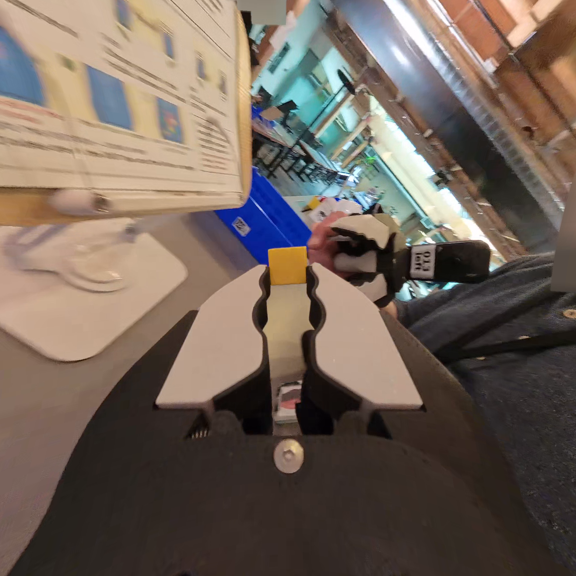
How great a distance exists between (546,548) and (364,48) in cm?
696.2

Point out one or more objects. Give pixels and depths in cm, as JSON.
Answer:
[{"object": "yellow cube", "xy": [287, 265], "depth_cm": 13.2}]

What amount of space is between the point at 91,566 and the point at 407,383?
0.232 ft

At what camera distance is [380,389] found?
65 mm

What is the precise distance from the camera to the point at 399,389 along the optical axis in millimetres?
65

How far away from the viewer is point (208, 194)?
28.7cm

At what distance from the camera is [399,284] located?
0.976ft

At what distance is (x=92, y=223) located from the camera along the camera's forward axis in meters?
0.353

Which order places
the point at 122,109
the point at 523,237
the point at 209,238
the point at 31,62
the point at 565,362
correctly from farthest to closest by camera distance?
the point at 523,237 > the point at 209,238 > the point at 565,362 > the point at 122,109 > the point at 31,62

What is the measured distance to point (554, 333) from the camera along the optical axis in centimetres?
23.0

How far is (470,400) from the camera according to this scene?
0.063 meters

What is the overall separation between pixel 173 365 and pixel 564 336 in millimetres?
324

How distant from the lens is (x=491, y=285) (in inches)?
14.22

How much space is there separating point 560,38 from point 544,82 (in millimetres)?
556

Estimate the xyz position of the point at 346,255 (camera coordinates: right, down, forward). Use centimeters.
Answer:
(7.3, -4.0, 30.5)

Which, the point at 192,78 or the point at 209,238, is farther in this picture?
the point at 209,238

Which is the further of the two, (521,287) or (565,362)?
(521,287)

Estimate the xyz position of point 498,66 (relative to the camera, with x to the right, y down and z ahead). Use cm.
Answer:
(250.8, -263.6, 291.5)
